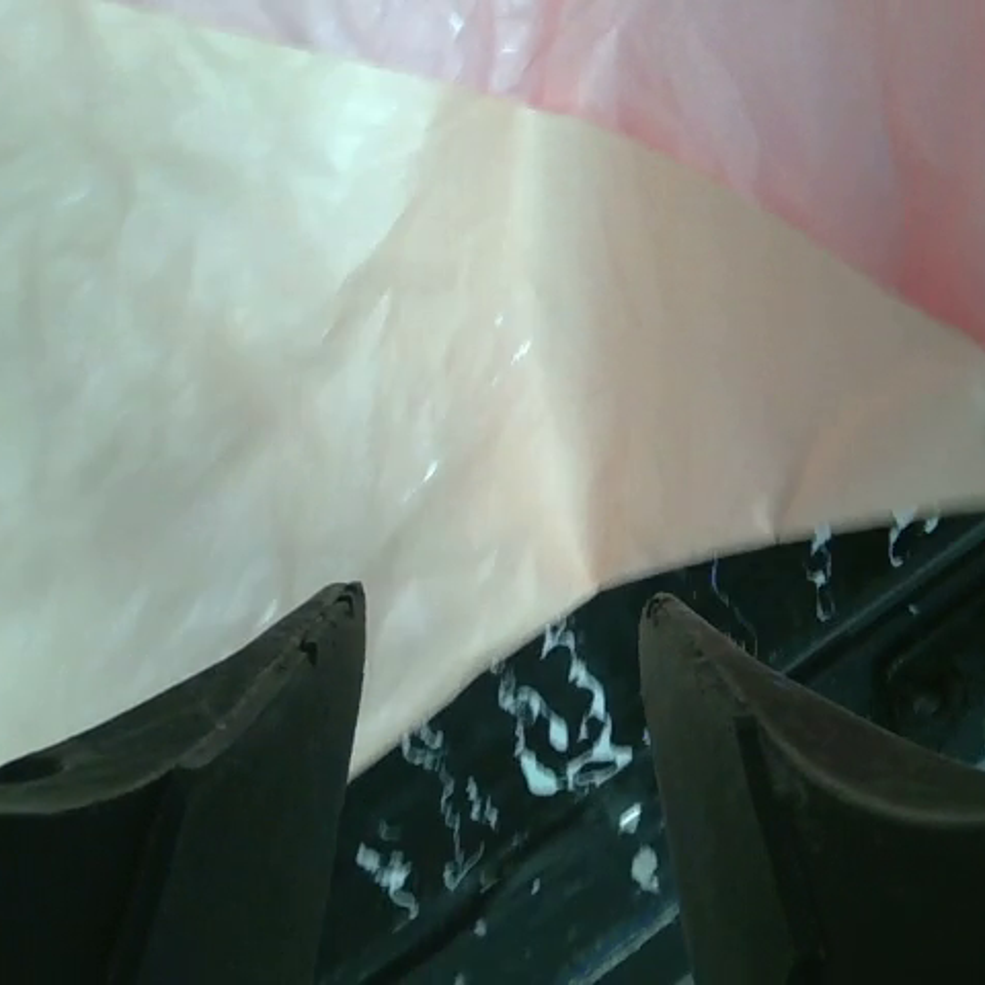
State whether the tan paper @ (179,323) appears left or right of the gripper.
Left.
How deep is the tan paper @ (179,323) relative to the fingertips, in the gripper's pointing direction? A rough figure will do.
78 mm.
